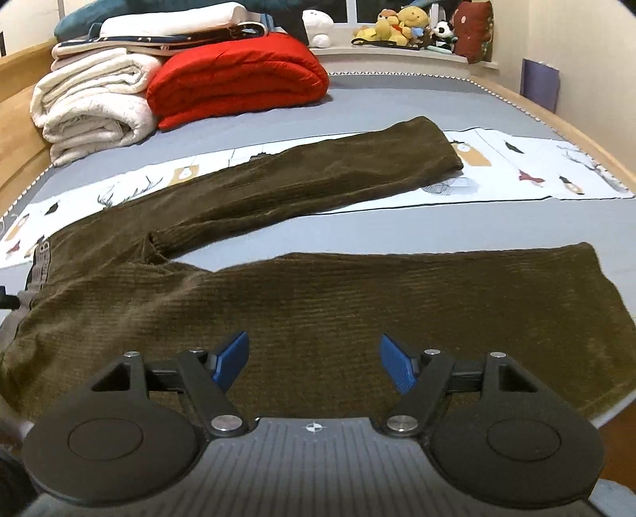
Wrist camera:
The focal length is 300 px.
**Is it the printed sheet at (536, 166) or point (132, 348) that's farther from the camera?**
The printed sheet at (536, 166), by depth.

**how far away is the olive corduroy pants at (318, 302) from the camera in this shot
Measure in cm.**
Roughly 27.9 cm.

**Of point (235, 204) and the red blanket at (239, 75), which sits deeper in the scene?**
That would be the red blanket at (239, 75).

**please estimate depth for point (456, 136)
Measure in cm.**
About 54.2 cm.

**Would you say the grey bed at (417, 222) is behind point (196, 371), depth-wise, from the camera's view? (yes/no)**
yes

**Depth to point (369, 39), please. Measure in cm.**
It's 110.7 cm away.

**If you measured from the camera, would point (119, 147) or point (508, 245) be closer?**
Point (508, 245) sits closer.

